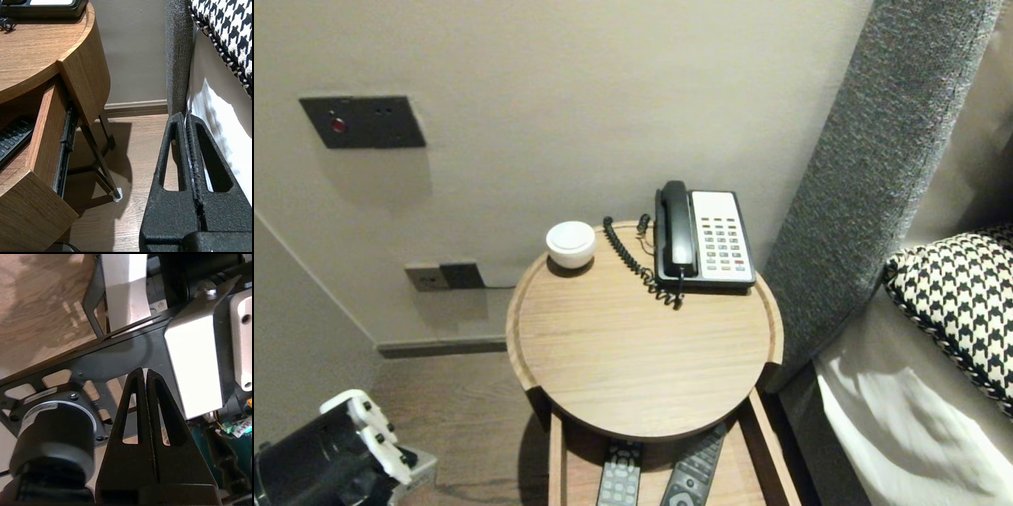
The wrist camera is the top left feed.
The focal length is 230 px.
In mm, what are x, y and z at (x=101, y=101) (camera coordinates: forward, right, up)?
(482, -48, 52)

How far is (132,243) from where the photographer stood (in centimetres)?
72.7

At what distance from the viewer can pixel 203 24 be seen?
34.0 centimetres

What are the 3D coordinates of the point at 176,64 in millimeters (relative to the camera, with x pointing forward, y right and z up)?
(450, 104, 128)

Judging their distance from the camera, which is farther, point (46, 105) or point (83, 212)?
point (83, 212)

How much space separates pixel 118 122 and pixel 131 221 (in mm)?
474

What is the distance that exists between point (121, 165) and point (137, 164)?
66 millimetres

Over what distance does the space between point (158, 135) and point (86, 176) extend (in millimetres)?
348

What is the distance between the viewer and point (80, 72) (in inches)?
15.75

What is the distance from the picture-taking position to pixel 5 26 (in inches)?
17.61

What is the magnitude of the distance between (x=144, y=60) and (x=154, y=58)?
0.037m

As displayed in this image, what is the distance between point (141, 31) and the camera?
749 millimetres

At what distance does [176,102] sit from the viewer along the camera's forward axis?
0.525 meters

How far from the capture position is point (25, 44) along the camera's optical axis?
1.336 ft

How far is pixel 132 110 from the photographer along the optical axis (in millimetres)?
1044

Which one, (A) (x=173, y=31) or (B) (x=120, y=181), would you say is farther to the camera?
(B) (x=120, y=181)

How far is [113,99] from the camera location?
3.296ft

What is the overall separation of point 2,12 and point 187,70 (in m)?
0.367

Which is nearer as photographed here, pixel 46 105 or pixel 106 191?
pixel 46 105

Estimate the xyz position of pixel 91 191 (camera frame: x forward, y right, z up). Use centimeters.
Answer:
(87.4, -12.7, -24.8)

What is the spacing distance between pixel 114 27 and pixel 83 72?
415mm
